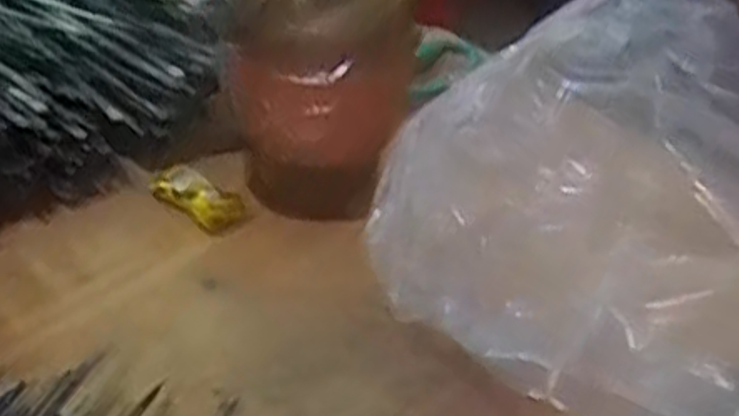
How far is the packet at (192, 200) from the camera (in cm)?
45.8
